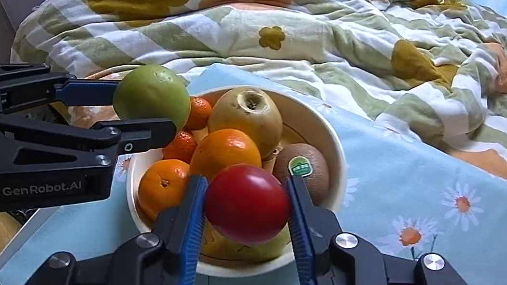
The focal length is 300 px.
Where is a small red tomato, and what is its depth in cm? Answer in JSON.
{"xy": [246, 204], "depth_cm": 10.5}
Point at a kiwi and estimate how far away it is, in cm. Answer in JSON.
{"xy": [303, 160], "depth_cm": 24.4}
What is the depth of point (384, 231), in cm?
23.3
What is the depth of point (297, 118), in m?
0.303
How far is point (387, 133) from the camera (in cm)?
30.9
